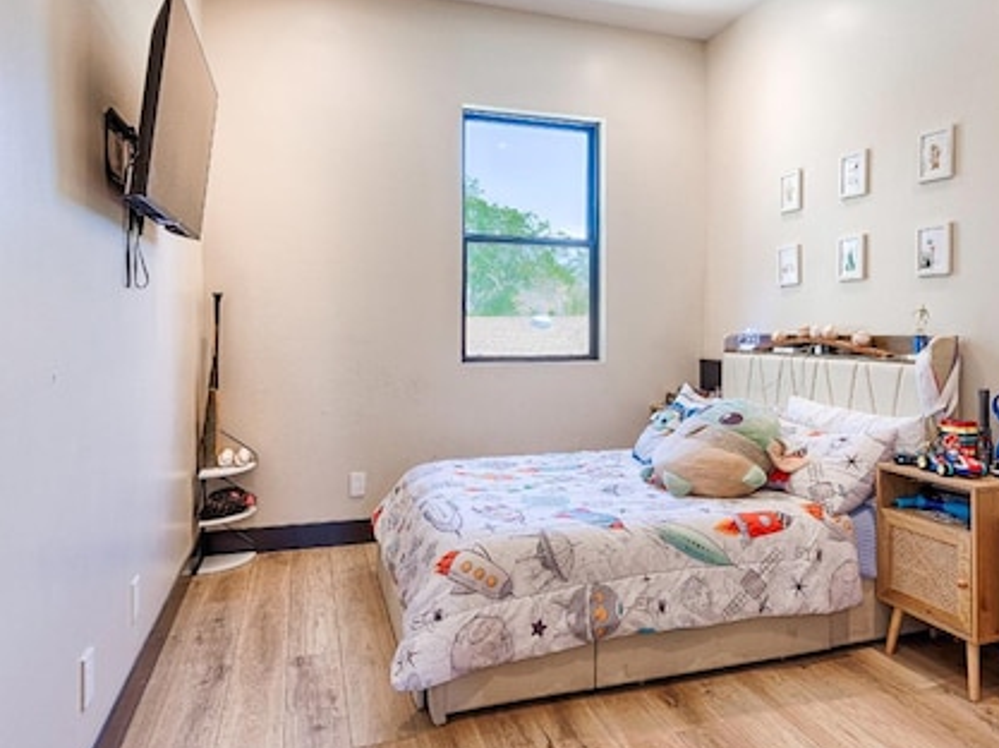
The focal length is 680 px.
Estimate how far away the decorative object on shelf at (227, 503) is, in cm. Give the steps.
Opposite edges: (200, 509), (256, 500)
Real size ≈ 29.6 cm
Apparent size = √((256 − 200)² + (509 − 500)²) = 57 px
Distance = focal length × real size / apparent size = 680 × 29.6 / 57 = 353.1 cm
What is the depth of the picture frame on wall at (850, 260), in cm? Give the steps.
Opposite edges: (852, 234), (852, 281)
Real size ≈ 22.9 cm
Apparent size = 281 − 234 = 47 px
Distance = focal length × real size / apparent size = 680 × 22.9 / 47 = 331.3 cm
